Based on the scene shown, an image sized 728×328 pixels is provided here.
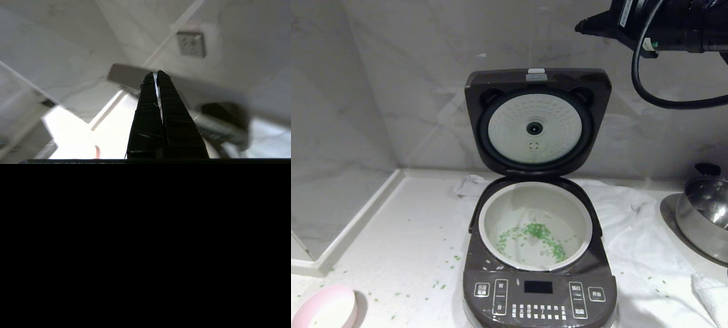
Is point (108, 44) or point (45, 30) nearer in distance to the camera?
point (45, 30)

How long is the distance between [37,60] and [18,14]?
0.505ft

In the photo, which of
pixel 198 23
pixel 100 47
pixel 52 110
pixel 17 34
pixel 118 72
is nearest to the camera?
pixel 118 72

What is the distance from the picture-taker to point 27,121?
3.306 ft

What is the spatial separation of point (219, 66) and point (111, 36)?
520 mm

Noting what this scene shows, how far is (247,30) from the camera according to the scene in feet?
1.004

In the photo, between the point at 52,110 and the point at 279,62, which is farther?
the point at 52,110

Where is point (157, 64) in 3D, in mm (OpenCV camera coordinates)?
(49, -80, 666)

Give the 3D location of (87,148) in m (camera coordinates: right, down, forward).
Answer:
(-0.287, 0.320, 0.704)

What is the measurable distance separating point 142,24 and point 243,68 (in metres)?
0.350

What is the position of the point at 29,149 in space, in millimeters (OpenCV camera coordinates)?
(-857, 491, 1052)

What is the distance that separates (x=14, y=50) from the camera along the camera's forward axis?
0.481m

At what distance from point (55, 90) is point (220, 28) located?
63.1 cm

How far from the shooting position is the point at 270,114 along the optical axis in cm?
45.1

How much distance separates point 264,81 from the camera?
1.222ft

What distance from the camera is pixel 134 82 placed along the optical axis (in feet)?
0.732

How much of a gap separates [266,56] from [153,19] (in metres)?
0.319

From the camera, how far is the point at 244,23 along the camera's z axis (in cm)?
29.9

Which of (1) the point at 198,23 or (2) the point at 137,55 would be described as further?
(2) the point at 137,55

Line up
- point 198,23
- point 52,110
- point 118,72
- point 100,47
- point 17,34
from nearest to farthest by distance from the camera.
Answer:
point 118,72 → point 198,23 → point 17,34 → point 100,47 → point 52,110

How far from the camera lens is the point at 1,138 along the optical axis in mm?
931

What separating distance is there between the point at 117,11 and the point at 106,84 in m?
0.367

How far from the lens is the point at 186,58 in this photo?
50.4cm
